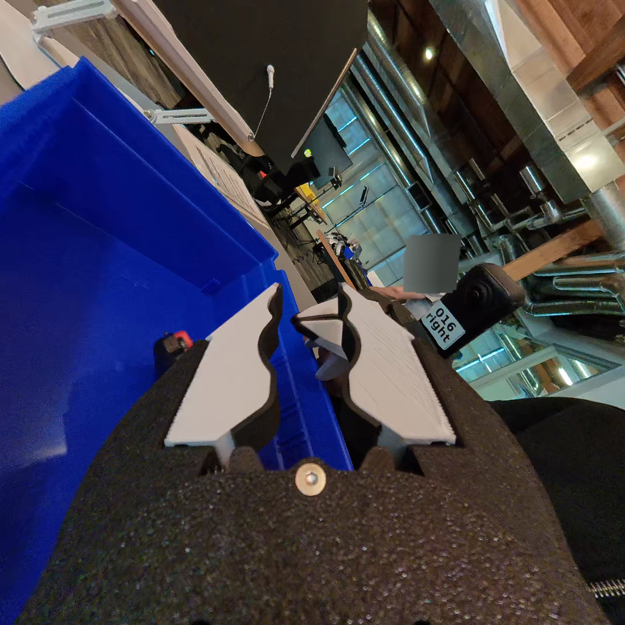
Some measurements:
[INFO] camera depth of the point at (66, 259): 194mm
[INFO] straight-line distance the point at (107, 363) to the point at (241, 585): 190mm
[INFO] point-to-point distance the point at (526, 296)–the point at (66, 259): 4674mm
[INFO] range to the point at (185, 63): 278mm
[INFO] the point at (496, 119) camera depth: 3250mm
